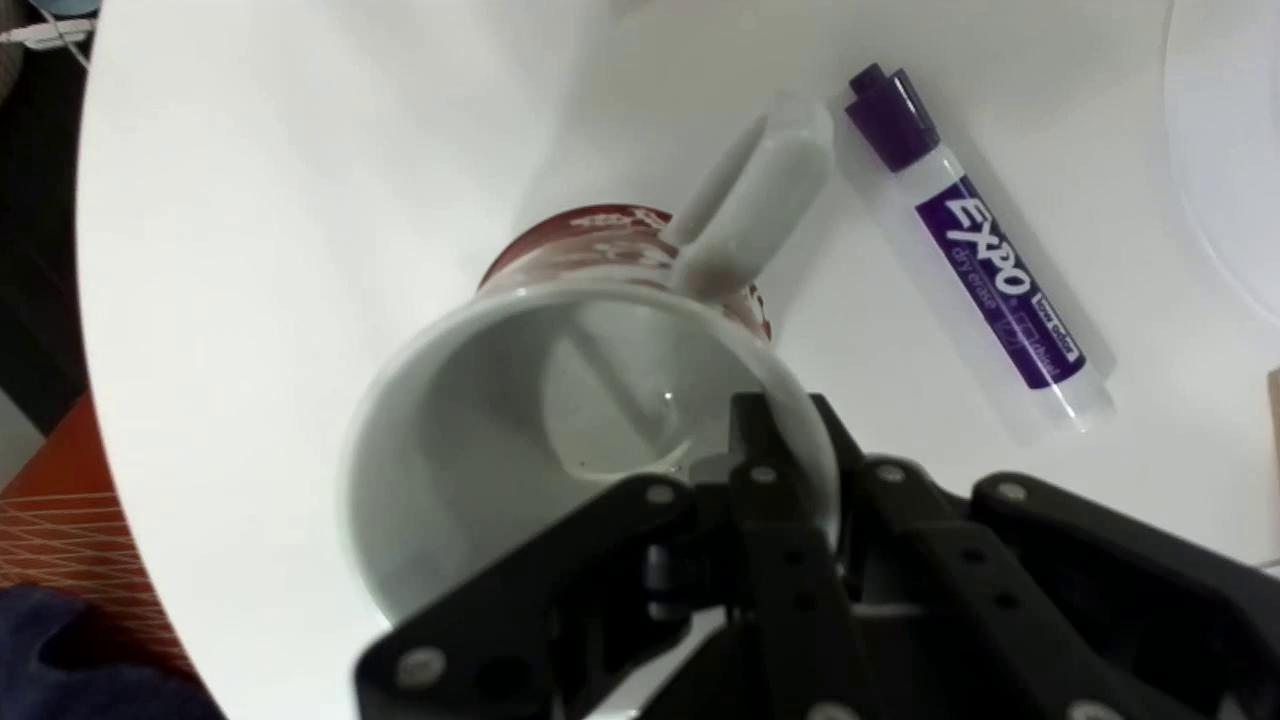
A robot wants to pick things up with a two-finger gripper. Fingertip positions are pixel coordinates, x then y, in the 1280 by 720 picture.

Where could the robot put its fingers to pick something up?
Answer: [[920, 295], [1041, 218]]

